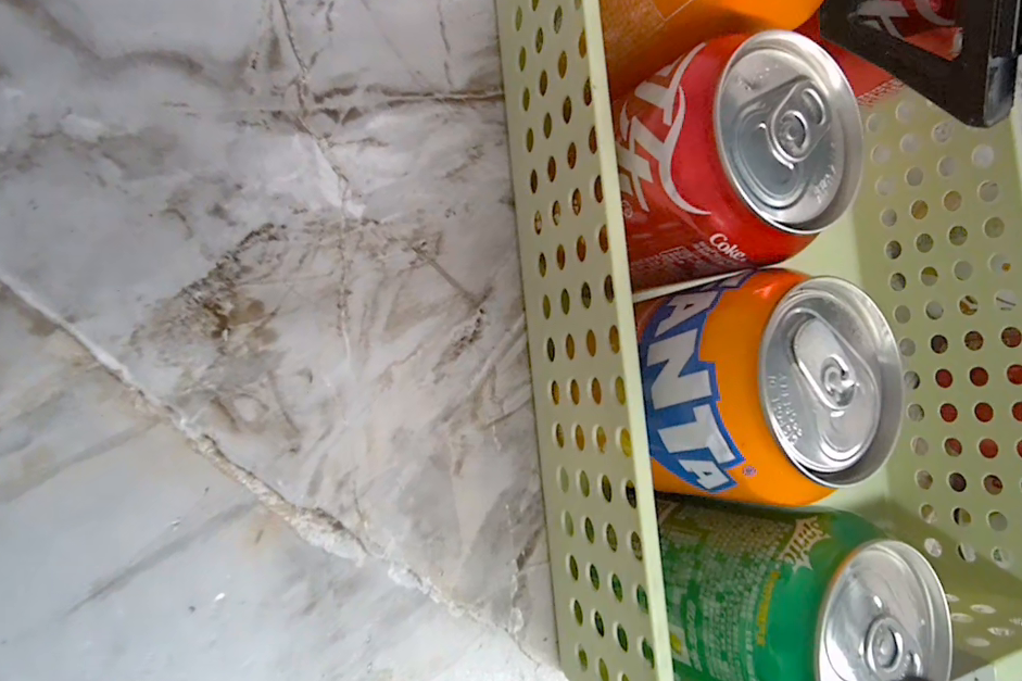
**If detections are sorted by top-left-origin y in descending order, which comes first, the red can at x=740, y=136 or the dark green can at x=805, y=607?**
the dark green can

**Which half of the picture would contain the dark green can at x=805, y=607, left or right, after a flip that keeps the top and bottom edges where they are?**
left

